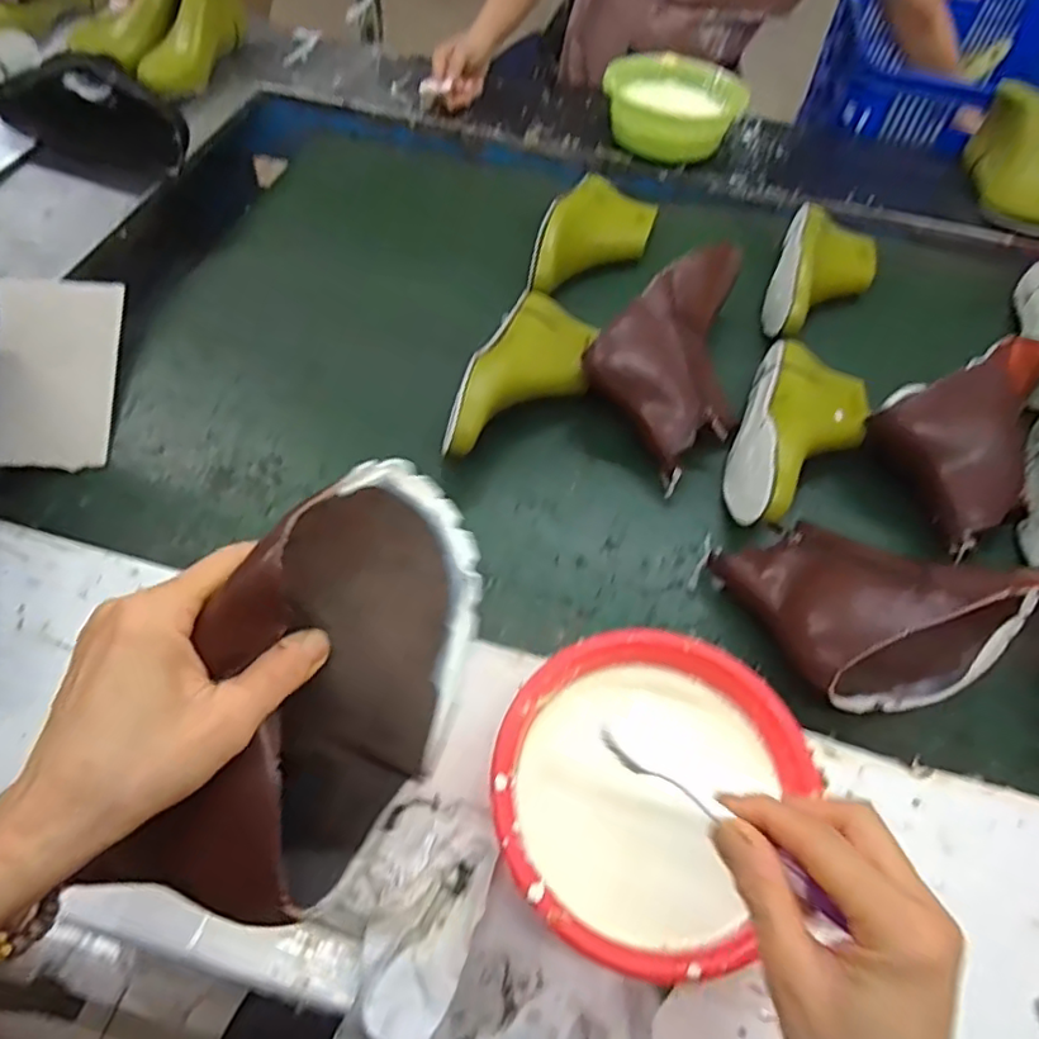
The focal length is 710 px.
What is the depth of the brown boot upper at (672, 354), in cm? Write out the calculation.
Opposite edges: (667, 266), (667, 497)
Physical size ≈ 23.4 cm
Size in the image = 497 − 266 = 231 px
Depth = focal length × physical size / size in the image = 710 × 23.4 / 231 = 71.9 cm
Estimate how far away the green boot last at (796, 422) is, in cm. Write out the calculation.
Opposite edges: (802, 342), (739, 526)
Physical size ≈ 18.5 cm
Size in the image = √((802 − 739)² + (526 − 342)²) = 194 px
Depth = focal length × physical size / size in the image = 710 × 18.5 / 194 = 67.7 cm
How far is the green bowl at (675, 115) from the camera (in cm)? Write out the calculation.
Opposite edges: (602, 91), (749, 91)
Physical size ≈ 20.2 cm
Size in the image = 749 − 602 = 147 px
Depth = focal length × physical size / size in the image = 710 × 20.2 / 147 = 97.6 cm
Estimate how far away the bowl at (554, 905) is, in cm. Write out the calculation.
Opposite edges: (657, 629), (657, 984)
Physical size ≈ 22.4 cm
Size in the image = 984 − 629 = 355 px
Depth = focal length × physical size / size in the image = 710 × 22.4 / 355 = 44.8 cm
